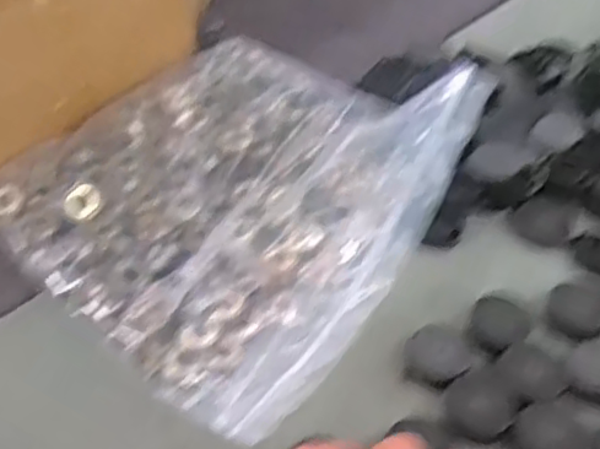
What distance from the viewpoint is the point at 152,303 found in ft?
1.31

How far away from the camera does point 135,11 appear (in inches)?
19.21

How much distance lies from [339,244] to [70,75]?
0.20 m

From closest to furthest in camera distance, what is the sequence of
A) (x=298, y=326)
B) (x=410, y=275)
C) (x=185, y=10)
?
(x=298, y=326) < (x=410, y=275) < (x=185, y=10)

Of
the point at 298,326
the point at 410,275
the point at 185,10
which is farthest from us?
the point at 185,10

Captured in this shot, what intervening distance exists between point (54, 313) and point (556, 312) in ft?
0.89

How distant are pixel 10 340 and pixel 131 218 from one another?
0.314 ft

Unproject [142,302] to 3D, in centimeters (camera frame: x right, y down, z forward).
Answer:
(-8.4, 4.2, 40.1)

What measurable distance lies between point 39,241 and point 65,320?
5.4cm

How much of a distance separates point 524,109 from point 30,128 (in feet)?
1.06

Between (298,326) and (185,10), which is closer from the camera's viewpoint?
(298,326)

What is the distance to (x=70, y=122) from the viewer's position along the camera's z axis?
0.48 m

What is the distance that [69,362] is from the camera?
0.39m

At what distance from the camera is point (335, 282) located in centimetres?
39.2

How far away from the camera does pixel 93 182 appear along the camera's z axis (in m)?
0.46

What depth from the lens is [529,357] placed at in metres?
0.39

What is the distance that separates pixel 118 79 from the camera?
0.50 meters

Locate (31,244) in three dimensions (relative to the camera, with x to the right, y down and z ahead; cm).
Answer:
(-15.3, 1.2, 42.8)

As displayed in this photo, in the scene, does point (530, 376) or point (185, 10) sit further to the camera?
point (185, 10)

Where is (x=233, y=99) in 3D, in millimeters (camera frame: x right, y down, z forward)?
(-44, -83, 511)

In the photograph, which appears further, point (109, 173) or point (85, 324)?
point (109, 173)

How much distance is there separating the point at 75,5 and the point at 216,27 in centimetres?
13.8

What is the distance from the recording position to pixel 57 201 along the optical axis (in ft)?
1.46
